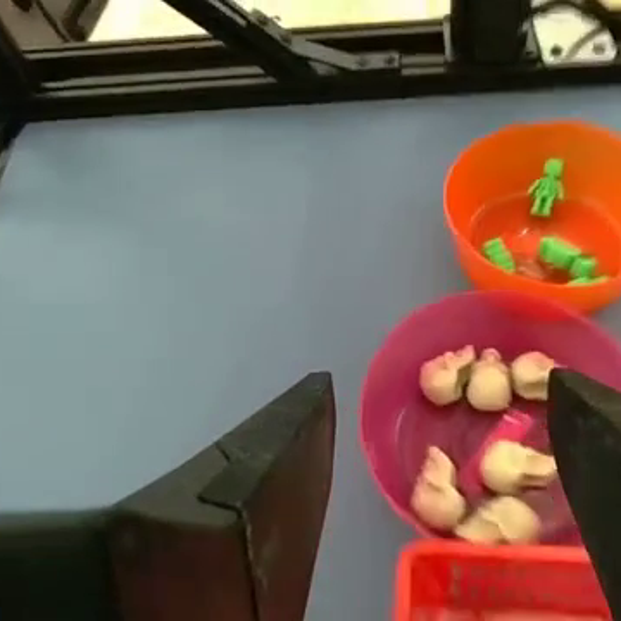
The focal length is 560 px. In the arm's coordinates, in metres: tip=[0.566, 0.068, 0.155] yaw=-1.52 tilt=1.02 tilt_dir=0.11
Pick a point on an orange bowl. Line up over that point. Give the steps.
Orange bowl: pixel (616, 214)
Spot straight below the gripper: (447, 544)
Offset right in the picture ≈ 0.106 m
Offset up in the picture ≈ 0.183 m
Picture right, in the arm's axes = (cos(yaw), sin(yaw)) = (cos(-1.52), sin(-1.52)) = (0.051, -0.999)
Picture up, in the arm's axes = (-sin(yaw), cos(yaw)) = (0.999, 0.051)
Move = offset right × picture right + offset up × picture up = 0.106 × (0.051, -0.999) + 0.183 × (0.999, 0.051) = (0.188, -0.097) m
Goal = tip + move = (0.566, 0.068) + (0.188, -0.097) = (0.754, -0.029) m
Length of the move = √(0.188² + (-0.097)²) = 0.212 m
Lined up already (within 0.02 m)? 0.212 ≥ 0.02, so no
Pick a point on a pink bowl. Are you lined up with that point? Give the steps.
Pink bowl: pixel (513, 321)
Spot straight below the gripper: (447, 544)
Offset right in the picture ≈ 0.037 m
Offset up in the picture ≈ 0.106 m
Picture right, in the arm's axes = (cos(yaw), sin(yaw)) = (cos(-1.52), sin(-1.52)) = (0.051, -0.999)
Picture up, in the arm's axes = (-sin(yaw), cos(yaw)) = (0.999, 0.051)
Move = offset right × picture right + offset up × picture up = 0.037 × (0.051, -0.999) + 0.106 × (0.999, 0.051) = (0.108, -0.032) m
Goal = tip + move = (0.566, 0.068) + (0.108, -0.032) = (0.674, 0.036) m
Length of the move = √(0.108² + (-0.032)²) = 0.113 m
Lined up (within 0.02 m)? 0.113 ≥ 0.02, so no
